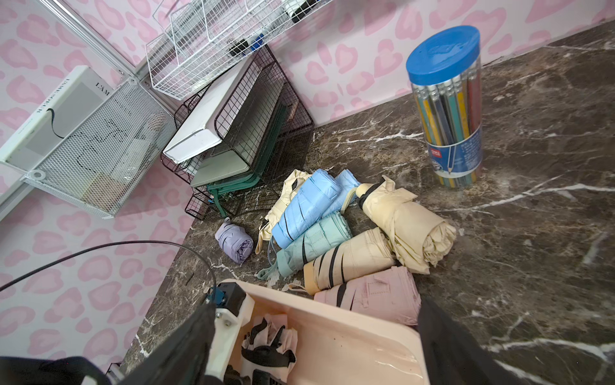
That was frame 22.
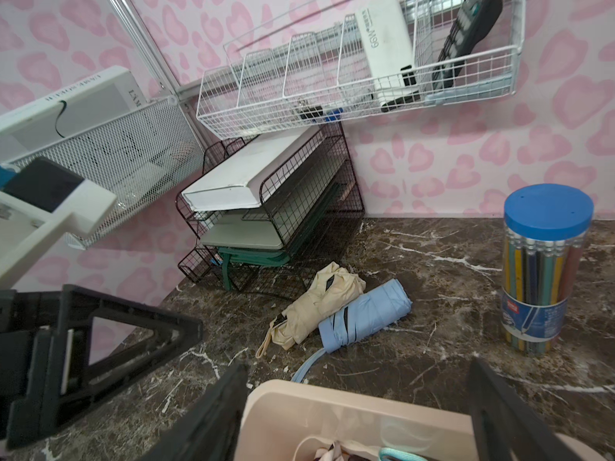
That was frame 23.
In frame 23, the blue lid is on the right.
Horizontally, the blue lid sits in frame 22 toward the right.
